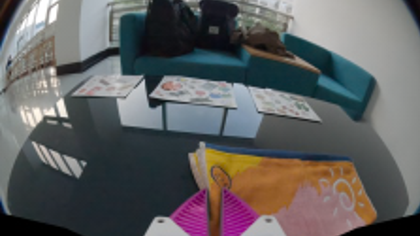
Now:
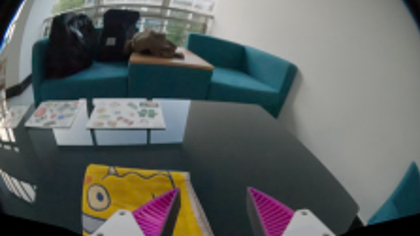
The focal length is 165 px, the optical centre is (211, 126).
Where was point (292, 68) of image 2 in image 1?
[373, 81]
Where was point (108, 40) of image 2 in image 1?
[210, 28]
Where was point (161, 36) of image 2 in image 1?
[275, 34]
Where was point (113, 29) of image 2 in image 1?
[216, 18]
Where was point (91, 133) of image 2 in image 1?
[268, 117]
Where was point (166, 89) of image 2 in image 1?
[281, 85]
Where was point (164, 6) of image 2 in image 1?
[246, 2]
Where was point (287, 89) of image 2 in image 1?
[367, 99]
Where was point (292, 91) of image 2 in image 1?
[371, 102]
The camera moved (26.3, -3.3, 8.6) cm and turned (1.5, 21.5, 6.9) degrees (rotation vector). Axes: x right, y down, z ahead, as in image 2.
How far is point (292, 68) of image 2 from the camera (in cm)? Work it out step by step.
Same point in image 1: (373, 81)
Lens distortion: too large to triangulate
Depth ≈ 109.0 cm
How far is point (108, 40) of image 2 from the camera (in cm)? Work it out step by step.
Same point in image 1: (210, 28)
Lens distortion: too large to triangulate
Depth ≈ 88.0 cm
